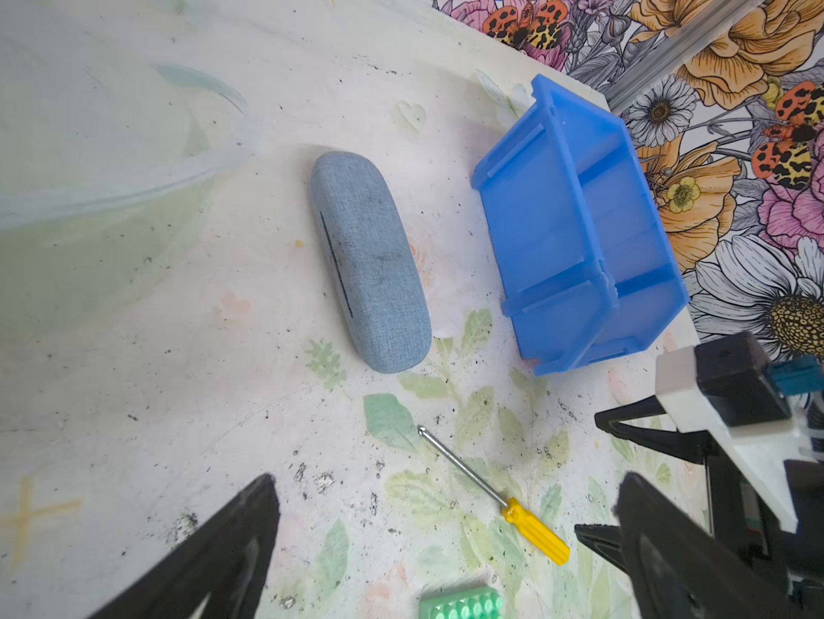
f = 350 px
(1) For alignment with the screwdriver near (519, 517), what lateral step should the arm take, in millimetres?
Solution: 56 millimetres to the right.
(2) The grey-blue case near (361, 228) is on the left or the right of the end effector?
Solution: Left.
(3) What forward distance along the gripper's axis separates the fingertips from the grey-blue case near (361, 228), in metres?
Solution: 0.174 metres.
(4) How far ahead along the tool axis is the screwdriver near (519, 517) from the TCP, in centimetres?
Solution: 11.0 centimetres.
